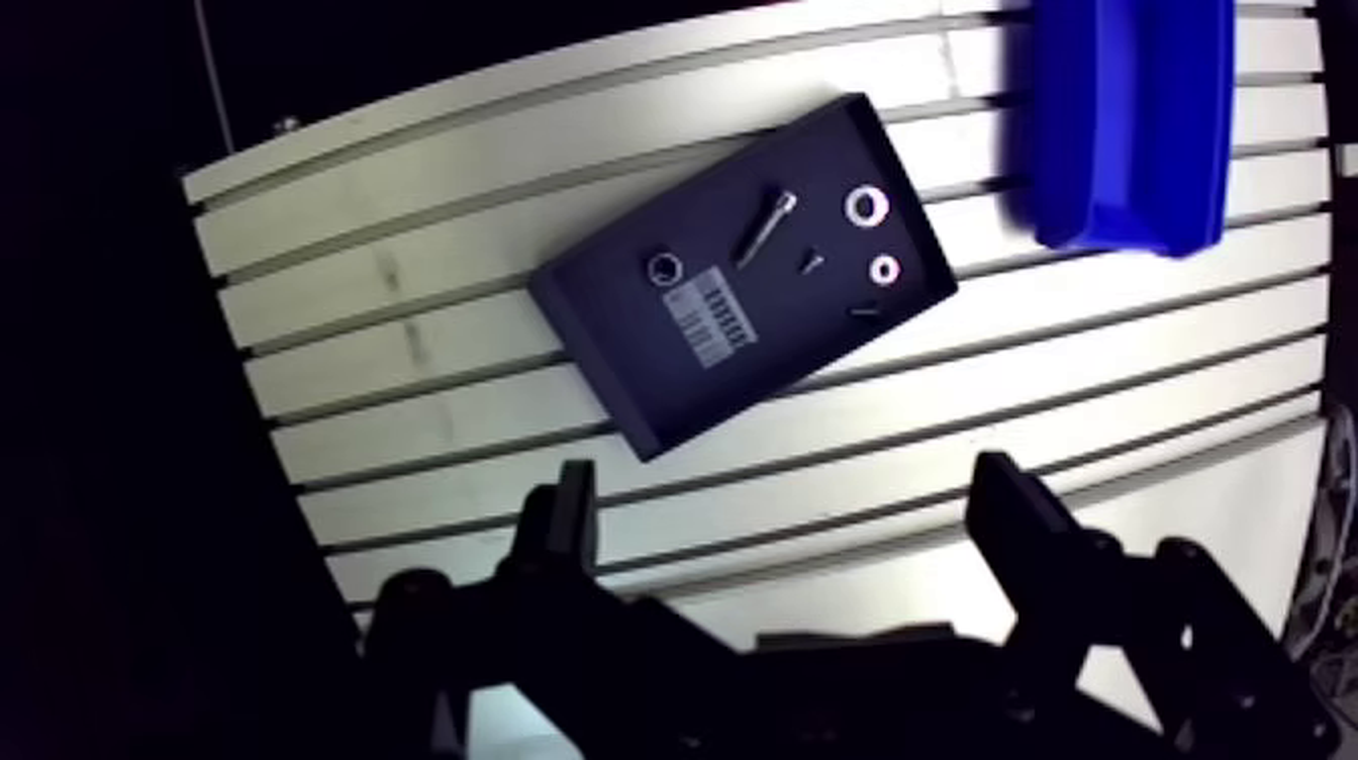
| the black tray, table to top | 3cm. |
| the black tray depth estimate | 43cm. |
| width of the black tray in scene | 13cm. |
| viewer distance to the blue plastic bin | 40cm. |
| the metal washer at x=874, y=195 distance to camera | 41cm. |
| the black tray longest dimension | 21cm. |
